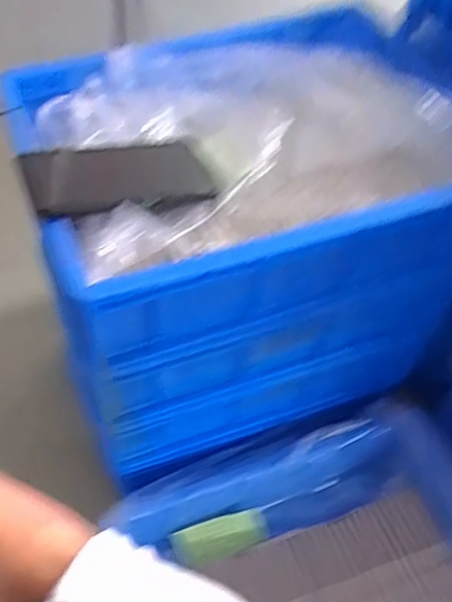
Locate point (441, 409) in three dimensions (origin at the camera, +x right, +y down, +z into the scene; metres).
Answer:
(0.261, 0.135, 0.746)

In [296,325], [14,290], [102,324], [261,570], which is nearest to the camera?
[102,324]

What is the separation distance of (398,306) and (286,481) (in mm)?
240

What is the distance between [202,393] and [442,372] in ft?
0.984

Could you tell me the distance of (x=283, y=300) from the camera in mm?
551

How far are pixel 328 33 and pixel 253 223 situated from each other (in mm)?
239

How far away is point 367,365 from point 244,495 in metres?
0.208

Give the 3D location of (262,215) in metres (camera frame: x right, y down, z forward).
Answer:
(0.032, -0.074, 0.575)

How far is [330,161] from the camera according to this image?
59.3 centimetres

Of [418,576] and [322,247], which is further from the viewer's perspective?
[418,576]

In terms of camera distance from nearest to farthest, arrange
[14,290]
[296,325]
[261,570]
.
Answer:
[296,325], [261,570], [14,290]

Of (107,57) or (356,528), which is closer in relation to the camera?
(107,57)

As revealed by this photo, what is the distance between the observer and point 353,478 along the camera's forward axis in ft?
2.537

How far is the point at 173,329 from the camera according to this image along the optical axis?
51.9 centimetres

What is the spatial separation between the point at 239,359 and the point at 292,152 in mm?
197

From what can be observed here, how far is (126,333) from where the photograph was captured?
1.649 feet

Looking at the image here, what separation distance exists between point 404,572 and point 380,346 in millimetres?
272

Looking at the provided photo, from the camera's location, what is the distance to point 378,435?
27.90 inches

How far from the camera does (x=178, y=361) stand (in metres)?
0.553

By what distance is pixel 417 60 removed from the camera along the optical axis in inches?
27.35

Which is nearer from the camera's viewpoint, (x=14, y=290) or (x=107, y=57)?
(x=107, y=57)

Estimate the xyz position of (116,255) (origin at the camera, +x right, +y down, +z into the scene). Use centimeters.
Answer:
(-8.6, -3.4, 48.1)

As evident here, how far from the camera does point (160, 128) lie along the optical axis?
586 mm
